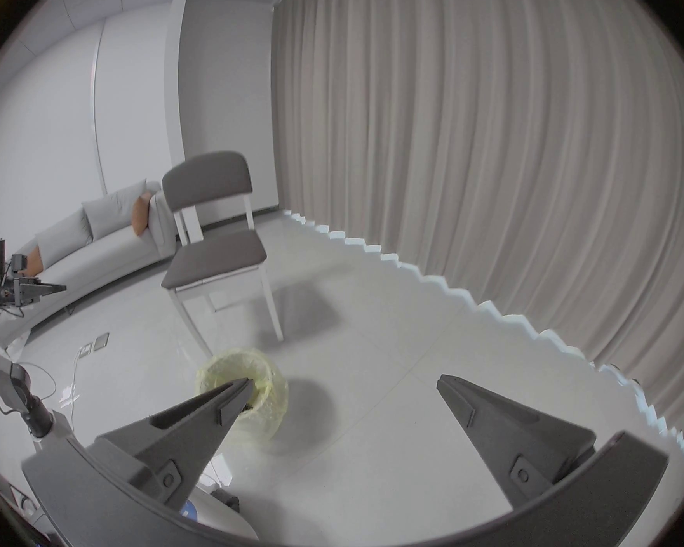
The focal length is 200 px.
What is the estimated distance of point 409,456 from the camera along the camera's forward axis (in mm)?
482

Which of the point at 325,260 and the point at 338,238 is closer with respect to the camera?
the point at 325,260

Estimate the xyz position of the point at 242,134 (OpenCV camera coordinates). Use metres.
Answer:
(-1.174, -1.655, 1.978)

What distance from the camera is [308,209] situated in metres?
2.153

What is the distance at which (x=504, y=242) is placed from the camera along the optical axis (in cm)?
86.0

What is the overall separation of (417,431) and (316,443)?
13.60 inches

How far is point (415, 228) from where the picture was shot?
51.30 inches

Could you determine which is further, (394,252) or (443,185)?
(394,252)

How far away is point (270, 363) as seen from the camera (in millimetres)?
539

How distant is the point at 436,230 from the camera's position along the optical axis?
1166mm

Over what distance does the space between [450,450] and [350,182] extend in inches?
69.24

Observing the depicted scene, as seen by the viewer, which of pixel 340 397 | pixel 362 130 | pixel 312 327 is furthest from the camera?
pixel 362 130

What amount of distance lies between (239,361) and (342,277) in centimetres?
88.9

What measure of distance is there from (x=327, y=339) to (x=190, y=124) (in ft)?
8.411

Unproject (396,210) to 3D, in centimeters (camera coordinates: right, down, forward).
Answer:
(39.0, -45.1, 138.3)

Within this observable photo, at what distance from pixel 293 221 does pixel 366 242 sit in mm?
1123

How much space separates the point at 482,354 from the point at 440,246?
2.282ft

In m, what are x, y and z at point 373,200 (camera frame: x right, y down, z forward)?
(0.236, -0.558, 1.485)

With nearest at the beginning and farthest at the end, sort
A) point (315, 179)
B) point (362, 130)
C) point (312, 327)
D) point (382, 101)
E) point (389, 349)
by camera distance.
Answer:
1. point (389, 349)
2. point (312, 327)
3. point (382, 101)
4. point (362, 130)
5. point (315, 179)

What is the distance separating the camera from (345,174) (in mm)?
1638

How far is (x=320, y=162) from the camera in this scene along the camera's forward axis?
176.4 centimetres

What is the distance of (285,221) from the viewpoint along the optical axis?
2.403 metres

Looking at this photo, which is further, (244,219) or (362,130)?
(244,219)
